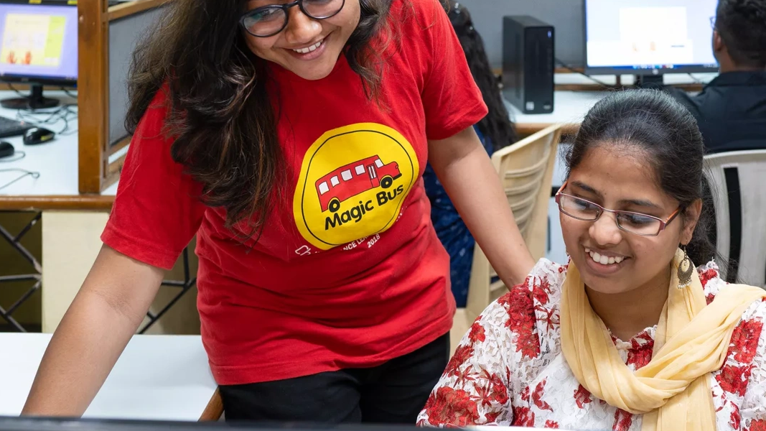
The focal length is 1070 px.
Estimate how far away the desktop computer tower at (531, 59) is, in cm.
346.1
